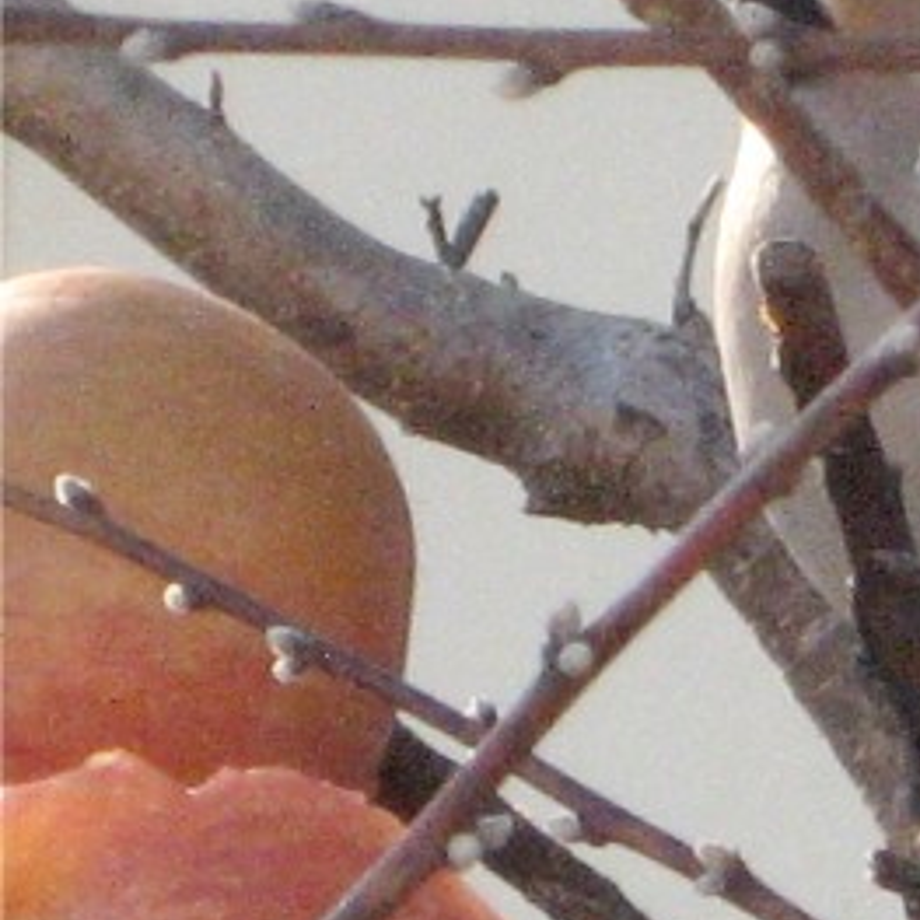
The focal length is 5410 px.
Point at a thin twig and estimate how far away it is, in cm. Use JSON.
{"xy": [690, 257], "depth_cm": 82.1}
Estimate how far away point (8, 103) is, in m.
0.734
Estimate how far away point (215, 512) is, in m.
0.673
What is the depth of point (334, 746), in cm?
67.9
